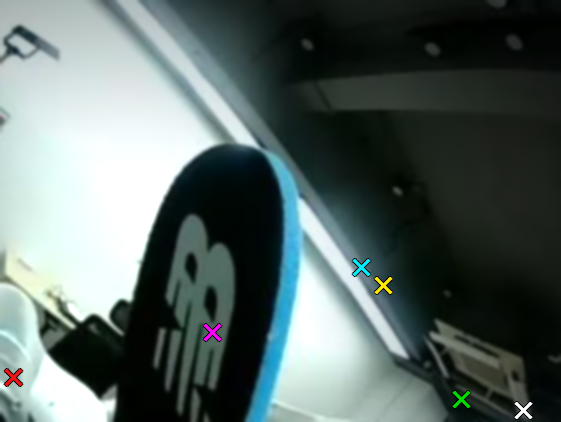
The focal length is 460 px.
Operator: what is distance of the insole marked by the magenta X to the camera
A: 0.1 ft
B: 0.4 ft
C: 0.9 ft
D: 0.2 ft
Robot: B
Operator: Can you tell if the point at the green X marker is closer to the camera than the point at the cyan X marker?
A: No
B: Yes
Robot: A
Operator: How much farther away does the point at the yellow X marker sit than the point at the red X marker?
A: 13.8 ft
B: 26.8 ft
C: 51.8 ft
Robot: A
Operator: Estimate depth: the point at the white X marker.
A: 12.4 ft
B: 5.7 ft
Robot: A
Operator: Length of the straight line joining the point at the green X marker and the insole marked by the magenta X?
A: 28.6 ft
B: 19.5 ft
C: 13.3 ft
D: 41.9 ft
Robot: B
